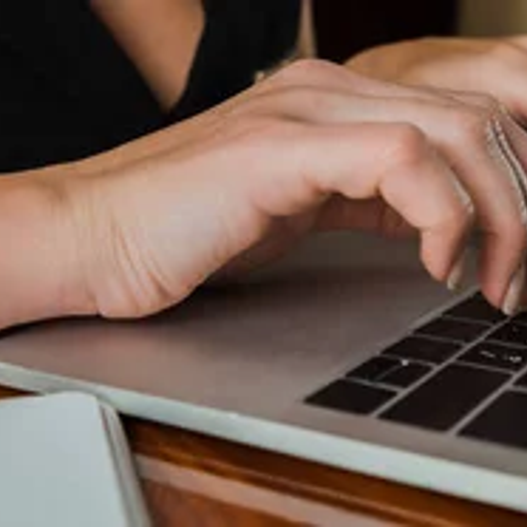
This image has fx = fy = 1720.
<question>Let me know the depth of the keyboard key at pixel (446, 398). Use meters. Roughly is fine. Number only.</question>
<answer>0.42</answer>
